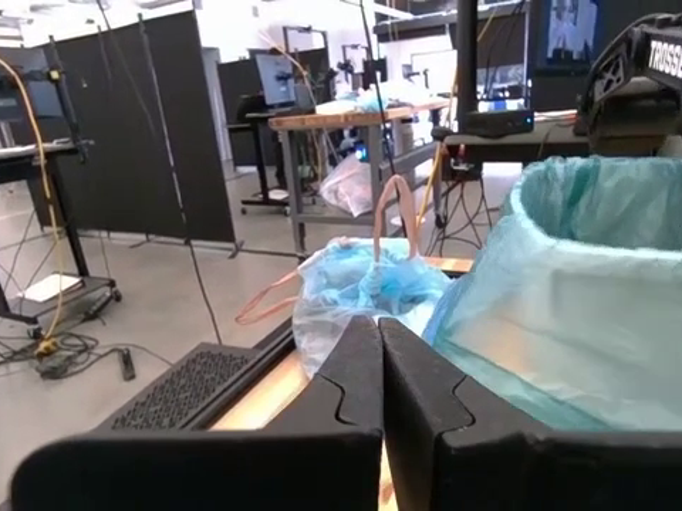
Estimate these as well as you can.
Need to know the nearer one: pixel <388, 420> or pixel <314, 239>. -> pixel <388, 420>
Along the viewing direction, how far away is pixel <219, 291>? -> 2.95 metres
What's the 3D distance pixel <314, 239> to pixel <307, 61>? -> 2.00 metres
